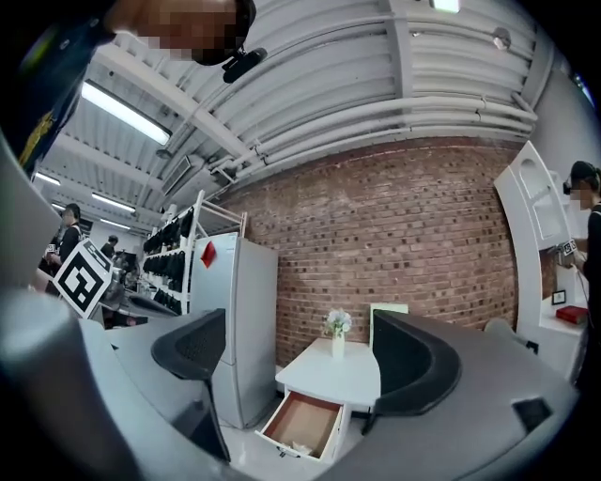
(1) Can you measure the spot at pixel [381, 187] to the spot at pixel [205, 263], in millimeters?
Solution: 1512mm
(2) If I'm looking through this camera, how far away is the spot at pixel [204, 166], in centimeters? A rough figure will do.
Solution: 161cm
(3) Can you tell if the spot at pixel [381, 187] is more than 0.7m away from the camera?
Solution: yes
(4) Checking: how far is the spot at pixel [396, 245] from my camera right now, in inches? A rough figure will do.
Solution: 37in
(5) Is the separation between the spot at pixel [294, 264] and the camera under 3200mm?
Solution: yes
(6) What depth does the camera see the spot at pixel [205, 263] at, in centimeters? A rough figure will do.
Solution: 88cm
